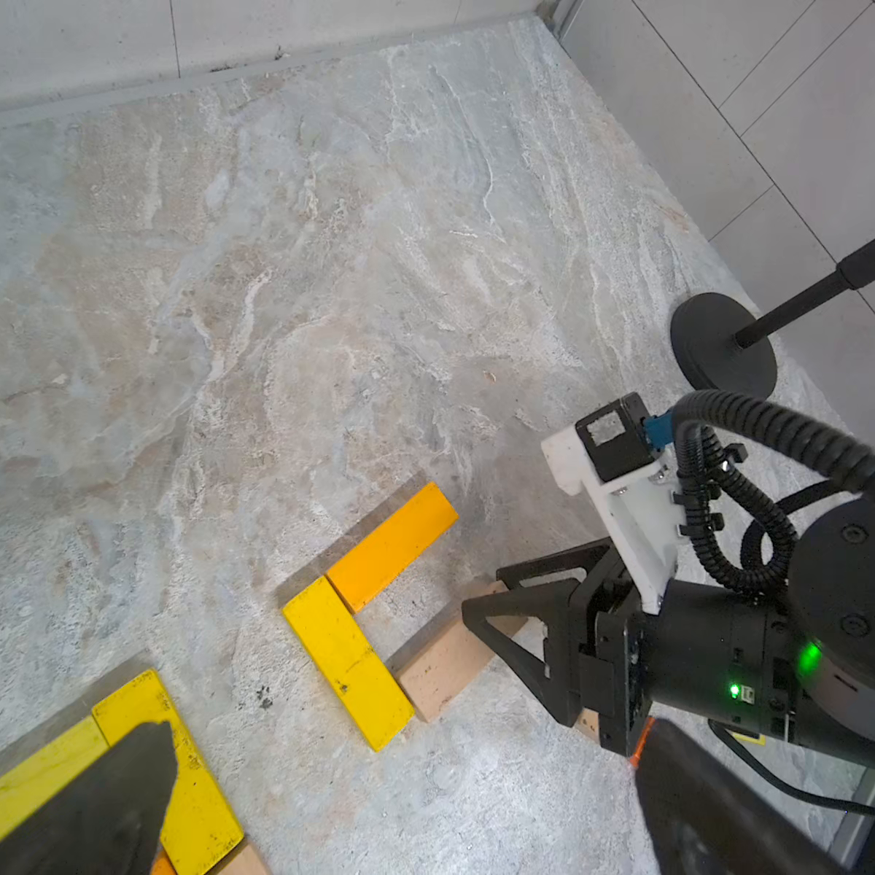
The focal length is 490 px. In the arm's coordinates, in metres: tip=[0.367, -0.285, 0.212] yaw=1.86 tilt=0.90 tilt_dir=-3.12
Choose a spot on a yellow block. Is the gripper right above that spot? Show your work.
Yellow block: at (321, 621)
Spot straight below the gripper: (294, 694)
Gap right in the image ≈ 0.010 m
Gap up in the image ≈ 0.035 m
Image right, in the arm's axes = (cos(yaw), sin(yaw)) = (cos(1.86), sin(1.86)) = (-0.285, 0.958)
Image up, in the arm's axes = (-sin(yaw), cos(yaw)) = (-0.958, -0.285)
Move = gap right * image right + gap up * image up = 0.010 * (-0.285, 0.958) + 0.035 * (-0.958, -0.285) = (-0.036, 0.000) m
Target = tip + move = (0.367, -0.285) + (-0.036, 0.000) = (0.331, -0.285) m
Distance to move = sqrt((-0.036)^2 + 0.000^2) = 0.036 m
Lined up (within 0.02 m)? 0.036 >= 0.02, so no
